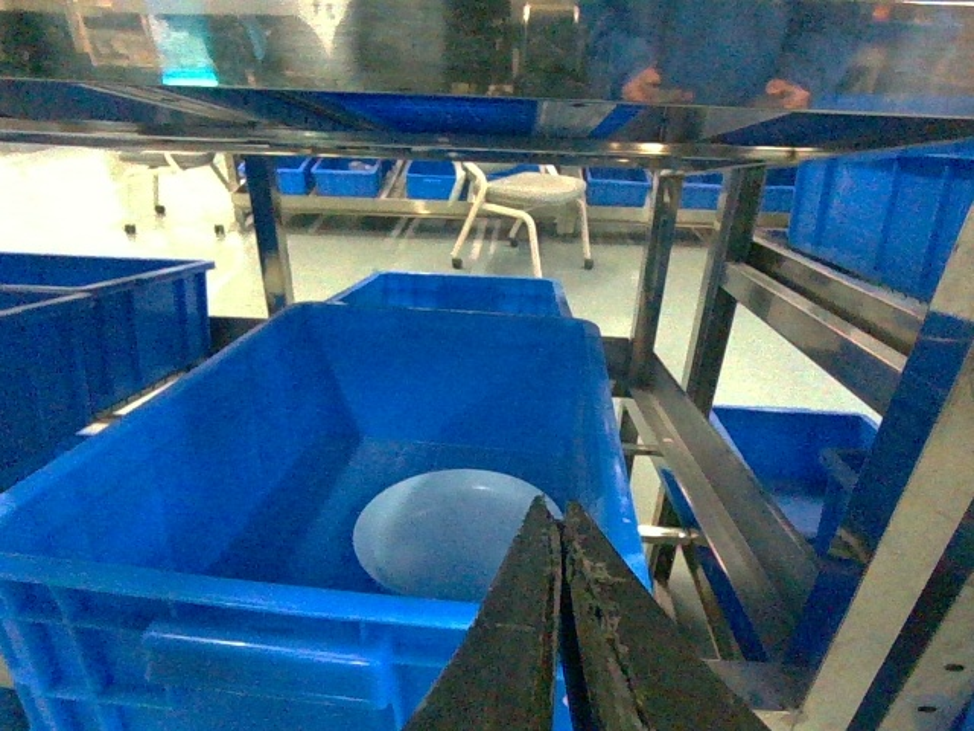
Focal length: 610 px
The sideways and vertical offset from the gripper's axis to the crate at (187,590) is 14 cm left and 14 cm down.
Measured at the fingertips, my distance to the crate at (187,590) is 22 cm.
